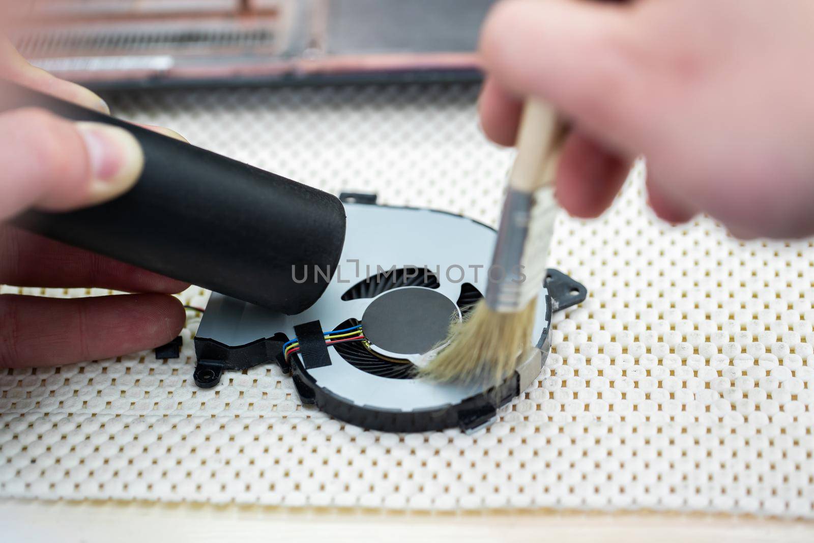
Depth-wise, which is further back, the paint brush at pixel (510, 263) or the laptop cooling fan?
The laptop cooling fan

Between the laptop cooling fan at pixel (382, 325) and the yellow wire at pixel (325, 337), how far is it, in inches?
0.5 inches

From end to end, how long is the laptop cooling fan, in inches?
3.5 inches

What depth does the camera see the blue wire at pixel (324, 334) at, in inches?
9.6 inches

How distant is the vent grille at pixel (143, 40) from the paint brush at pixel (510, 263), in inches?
6.9 inches

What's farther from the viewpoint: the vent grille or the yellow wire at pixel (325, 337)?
The vent grille

